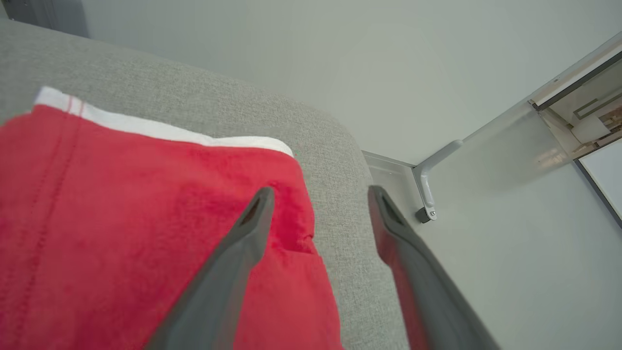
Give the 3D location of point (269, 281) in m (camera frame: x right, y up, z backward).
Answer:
(-0.024, -0.064, -0.141)

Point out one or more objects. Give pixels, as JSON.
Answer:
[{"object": "white band", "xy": [161, 132]}, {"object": "red garment", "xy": [121, 233]}]

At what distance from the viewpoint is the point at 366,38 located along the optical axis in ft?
1.54

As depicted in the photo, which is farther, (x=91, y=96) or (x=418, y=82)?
(x=418, y=82)

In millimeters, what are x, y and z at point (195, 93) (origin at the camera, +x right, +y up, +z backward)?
(-94, 65, -194)

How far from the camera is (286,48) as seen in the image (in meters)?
0.47

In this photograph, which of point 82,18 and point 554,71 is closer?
point 82,18

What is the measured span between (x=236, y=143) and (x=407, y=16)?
44.3 centimetres

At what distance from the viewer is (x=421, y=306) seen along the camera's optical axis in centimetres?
6.2

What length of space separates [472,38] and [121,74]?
2.009ft

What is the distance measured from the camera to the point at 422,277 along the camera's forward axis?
0.220ft

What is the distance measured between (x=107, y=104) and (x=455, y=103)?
739 millimetres

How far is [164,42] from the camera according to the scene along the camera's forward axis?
1.411 feet

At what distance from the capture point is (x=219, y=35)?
0.43m

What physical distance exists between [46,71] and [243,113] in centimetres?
12.8

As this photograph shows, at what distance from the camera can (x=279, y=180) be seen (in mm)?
178

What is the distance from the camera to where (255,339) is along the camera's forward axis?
0.12 meters
